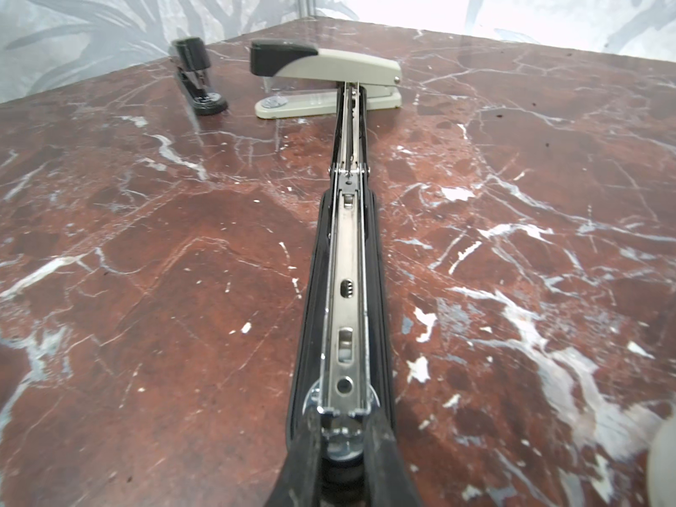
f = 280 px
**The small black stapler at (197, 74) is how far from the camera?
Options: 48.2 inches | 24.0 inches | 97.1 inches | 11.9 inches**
11.9 inches

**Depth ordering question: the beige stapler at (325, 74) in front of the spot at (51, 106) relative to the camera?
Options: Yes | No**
Yes

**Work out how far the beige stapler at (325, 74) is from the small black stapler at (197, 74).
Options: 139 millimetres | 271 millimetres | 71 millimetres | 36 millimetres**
139 millimetres

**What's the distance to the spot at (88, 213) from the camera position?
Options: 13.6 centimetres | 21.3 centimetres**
21.3 centimetres

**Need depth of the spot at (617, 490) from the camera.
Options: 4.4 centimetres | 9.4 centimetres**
9.4 centimetres

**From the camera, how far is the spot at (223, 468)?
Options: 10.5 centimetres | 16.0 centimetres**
10.5 centimetres

